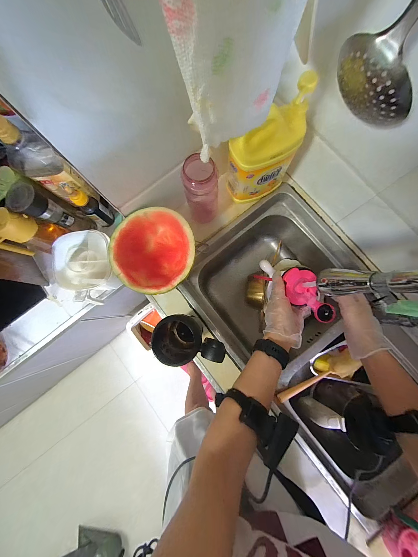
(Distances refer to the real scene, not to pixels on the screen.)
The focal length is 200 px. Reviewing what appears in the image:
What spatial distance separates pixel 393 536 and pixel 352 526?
3.13 inches

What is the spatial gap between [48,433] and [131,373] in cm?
88.1

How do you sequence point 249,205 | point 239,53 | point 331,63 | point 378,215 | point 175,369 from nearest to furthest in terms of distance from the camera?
point 239,53 < point 331,63 < point 378,215 < point 249,205 < point 175,369

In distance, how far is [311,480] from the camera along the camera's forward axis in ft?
1.558

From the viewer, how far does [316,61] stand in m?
0.352

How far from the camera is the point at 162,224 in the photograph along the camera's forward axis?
51.1cm

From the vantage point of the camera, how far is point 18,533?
129.9 centimetres

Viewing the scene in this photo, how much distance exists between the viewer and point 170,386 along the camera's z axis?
51.16 inches

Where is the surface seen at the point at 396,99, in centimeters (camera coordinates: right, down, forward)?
(23.5, -22.5, 25.7)

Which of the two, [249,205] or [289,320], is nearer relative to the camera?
[289,320]

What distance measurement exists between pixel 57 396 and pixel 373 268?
1919 millimetres

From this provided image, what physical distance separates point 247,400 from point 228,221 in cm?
43.6

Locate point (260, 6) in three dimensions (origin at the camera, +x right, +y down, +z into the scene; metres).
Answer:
(0.043, -0.224, 0.169)

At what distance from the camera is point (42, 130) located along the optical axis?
0.243 meters

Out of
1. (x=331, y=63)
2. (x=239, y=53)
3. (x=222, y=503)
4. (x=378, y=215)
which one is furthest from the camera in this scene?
(x=378, y=215)

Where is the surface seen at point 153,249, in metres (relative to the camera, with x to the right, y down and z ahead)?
(-0.148, -0.077, 0.546)

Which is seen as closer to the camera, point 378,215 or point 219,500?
point 219,500

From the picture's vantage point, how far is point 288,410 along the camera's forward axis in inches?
20.60

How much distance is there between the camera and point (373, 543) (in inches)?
18.33

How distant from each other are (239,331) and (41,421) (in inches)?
66.46

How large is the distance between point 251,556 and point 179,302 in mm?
423

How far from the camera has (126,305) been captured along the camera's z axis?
0.882 metres
